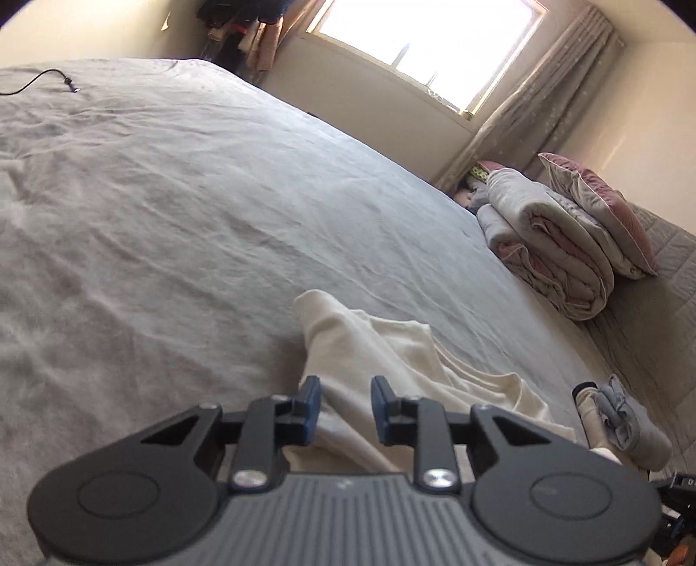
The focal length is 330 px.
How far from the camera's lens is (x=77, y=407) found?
0.355 feet

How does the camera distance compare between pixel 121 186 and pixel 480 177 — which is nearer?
pixel 121 186

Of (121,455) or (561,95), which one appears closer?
(121,455)

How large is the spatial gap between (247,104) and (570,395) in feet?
3.429

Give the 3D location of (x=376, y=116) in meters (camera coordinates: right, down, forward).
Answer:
(0.231, -1.363, 2.030)

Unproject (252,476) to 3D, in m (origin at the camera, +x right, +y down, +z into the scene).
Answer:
(-0.019, 0.036, 0.060)

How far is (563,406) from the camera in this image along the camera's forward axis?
15.86 inches

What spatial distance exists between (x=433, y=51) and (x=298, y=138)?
1.979m

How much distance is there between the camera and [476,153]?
75.54 inches

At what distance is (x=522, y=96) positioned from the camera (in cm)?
163.2

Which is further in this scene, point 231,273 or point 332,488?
point 231,273

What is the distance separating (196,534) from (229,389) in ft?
0.435

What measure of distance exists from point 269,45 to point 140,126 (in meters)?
2.004

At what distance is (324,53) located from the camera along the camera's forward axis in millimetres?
1795

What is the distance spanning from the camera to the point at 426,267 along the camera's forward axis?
1.584 feet

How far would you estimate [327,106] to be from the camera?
6.604 feet

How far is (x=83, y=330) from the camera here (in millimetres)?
136
